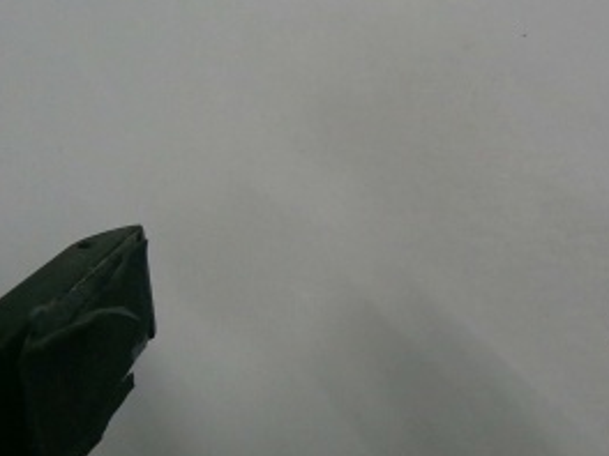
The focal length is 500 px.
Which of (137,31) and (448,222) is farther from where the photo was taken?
(137,31)

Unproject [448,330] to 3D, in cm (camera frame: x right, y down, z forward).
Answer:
(4.2, 3.0, 14.2)

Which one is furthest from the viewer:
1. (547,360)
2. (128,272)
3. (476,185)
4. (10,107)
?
(10,107)

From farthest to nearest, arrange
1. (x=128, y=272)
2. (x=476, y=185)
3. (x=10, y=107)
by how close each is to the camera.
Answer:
(x=10, y=107) > (x=476, y=185) > (x=128, y=272)

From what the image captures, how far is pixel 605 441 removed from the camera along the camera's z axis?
0.420 ft

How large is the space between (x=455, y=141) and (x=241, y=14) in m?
0.096

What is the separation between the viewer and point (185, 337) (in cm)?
14.7

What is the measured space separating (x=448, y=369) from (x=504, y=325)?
0.021 meters

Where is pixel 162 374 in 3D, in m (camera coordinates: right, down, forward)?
(-0.040, 0.041, 0.144)

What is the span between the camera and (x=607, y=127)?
16.3 centimetres

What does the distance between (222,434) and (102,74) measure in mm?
132

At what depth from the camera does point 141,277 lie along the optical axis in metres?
0.087

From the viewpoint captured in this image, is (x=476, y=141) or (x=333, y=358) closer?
(x=333, y=358)

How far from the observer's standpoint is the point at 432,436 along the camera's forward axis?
13.2 centimetres

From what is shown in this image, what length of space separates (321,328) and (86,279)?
8.5 centimetres

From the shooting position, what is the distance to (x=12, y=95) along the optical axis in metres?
0.185

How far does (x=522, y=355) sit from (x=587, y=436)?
0.084 ft

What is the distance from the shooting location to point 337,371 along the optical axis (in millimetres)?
140

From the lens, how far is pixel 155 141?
0.173 metres

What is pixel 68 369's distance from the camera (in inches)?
2.58

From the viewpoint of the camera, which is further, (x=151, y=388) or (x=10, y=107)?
(x=10, y=107)

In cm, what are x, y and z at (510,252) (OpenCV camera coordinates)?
(6.3, 0.7, 14.9)
